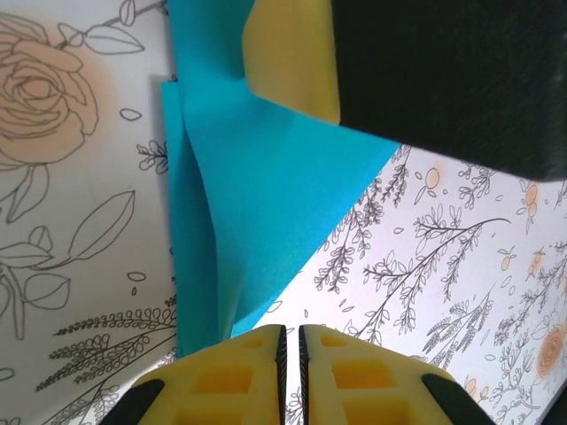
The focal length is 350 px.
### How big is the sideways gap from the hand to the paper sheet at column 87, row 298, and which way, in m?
I'd say 0.051 m left.

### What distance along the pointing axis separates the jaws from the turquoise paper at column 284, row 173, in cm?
2.8 cm more.

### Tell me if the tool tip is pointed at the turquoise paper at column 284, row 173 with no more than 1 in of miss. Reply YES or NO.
NO

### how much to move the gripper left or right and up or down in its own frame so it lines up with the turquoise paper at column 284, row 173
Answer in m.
Go 0.002 m left and 0.038 m up.

